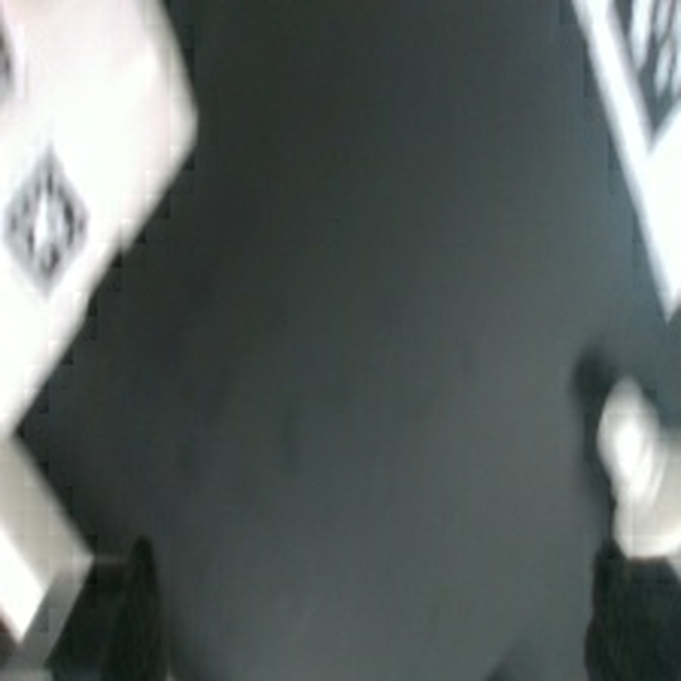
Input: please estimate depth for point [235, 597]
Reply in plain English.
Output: Point [235, 597] has a depth from the camera of 278 mm.
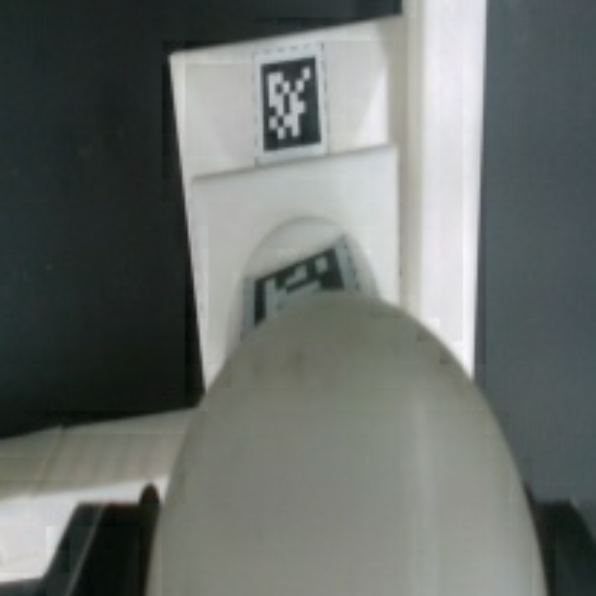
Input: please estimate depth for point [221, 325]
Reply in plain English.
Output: Point [221, 325] has a depth from the camera of 129 mm.
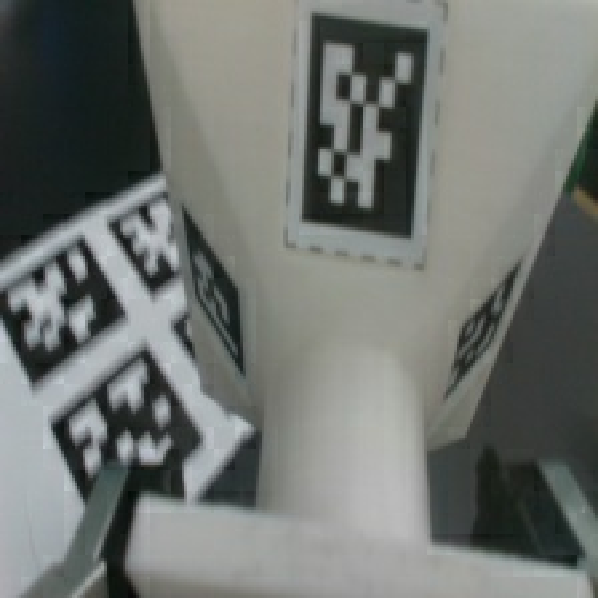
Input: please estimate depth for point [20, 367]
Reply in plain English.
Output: Point [20, 367] has a depth from the camera of 197 mm.
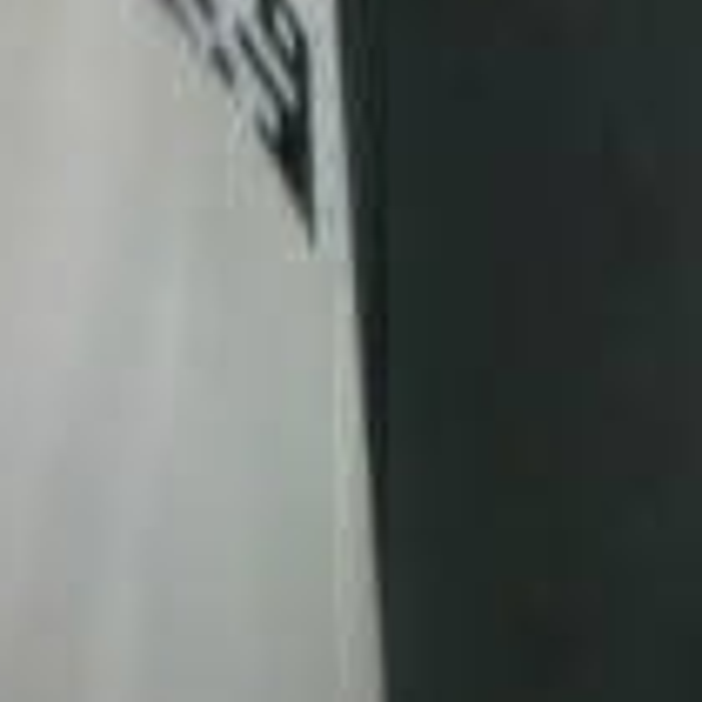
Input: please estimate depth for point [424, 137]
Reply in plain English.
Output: Point [424, 137] has a depth from the camera of 220 mm.
